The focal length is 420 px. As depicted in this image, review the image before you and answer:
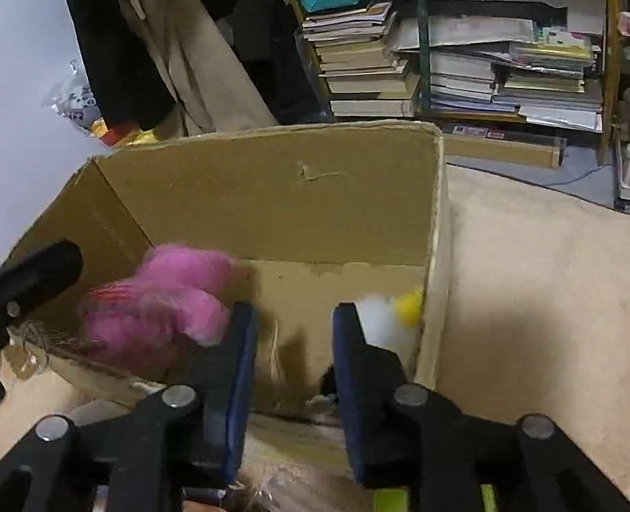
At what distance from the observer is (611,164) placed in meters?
0.772

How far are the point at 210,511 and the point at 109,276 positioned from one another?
0.209m

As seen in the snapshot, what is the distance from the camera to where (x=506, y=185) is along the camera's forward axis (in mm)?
317

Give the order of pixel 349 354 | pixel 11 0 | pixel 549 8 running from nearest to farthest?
pixel 349 354 → pixel 549 8 → pixel 11 0

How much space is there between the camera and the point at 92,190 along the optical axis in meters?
0.276

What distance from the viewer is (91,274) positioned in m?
0.284

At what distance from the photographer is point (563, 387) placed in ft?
0.638

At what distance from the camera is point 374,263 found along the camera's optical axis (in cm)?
27.7

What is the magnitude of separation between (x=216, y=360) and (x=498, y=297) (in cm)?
20.3

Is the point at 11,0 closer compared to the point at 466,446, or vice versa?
the point at 466,446

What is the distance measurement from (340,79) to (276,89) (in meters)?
0.203

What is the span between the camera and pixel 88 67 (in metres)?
0.818

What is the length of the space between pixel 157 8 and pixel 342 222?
0.826 metres

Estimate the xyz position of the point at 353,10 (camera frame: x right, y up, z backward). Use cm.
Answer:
(8.6, 50.4, -76.4)

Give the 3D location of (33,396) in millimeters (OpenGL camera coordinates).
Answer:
(-239, -130, -290)

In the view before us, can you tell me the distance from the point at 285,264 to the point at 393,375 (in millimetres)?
221

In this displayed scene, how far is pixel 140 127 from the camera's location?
950 millimetres

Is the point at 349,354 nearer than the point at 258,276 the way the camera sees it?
Yes

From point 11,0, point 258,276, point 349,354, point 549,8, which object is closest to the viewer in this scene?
point 349,354

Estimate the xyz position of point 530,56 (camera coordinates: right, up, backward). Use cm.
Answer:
(44.5, 38.9, -70.2)

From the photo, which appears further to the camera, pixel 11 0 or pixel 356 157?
pixel 11 0

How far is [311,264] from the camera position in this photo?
29.7 centimetres

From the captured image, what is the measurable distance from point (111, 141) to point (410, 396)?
1.119 m
